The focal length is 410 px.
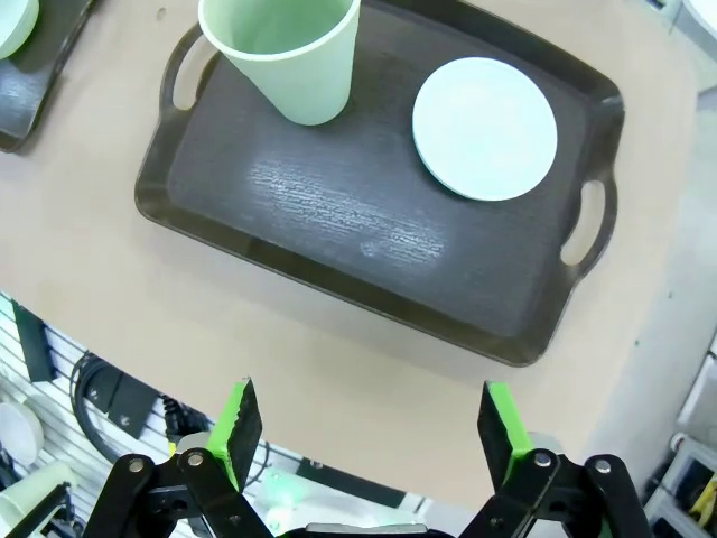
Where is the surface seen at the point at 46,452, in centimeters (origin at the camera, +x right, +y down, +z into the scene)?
(-56.8, 31.2, 52.0)

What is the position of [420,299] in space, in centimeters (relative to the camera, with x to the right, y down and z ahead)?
(4.9, 1.9, 34.7)

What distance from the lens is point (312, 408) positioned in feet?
1.184

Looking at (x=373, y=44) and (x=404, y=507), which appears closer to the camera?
(x=373, y=44)

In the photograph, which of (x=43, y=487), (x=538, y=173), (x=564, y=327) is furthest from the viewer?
(x=43, y=487)

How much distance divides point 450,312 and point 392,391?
3.52 inches

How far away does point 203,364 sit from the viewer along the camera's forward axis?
0.357m

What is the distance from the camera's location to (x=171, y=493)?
85 millimetres

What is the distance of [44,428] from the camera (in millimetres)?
516

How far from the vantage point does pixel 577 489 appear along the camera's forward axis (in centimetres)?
8.4

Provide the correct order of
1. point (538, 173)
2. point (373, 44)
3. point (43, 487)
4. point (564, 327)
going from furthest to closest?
point (43, 487)
point (564, 327)
point (373, 44)
point (538, 173)

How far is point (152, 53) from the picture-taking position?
32.9cm

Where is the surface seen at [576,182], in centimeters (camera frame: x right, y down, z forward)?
(19.9, -8.9, 33.8)

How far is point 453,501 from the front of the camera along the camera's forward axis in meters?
0.371

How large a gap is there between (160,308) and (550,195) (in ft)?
1.239

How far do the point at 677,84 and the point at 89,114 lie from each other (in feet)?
2.145

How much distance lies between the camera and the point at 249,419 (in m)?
0.123

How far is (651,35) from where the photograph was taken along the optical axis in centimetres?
32.5

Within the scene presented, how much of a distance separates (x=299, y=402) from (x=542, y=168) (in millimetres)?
289

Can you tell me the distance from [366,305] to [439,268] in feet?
0.236

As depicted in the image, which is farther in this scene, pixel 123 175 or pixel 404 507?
pixel 404 507

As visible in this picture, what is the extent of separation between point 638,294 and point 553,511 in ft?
1.171

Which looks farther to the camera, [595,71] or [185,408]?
[185,408]
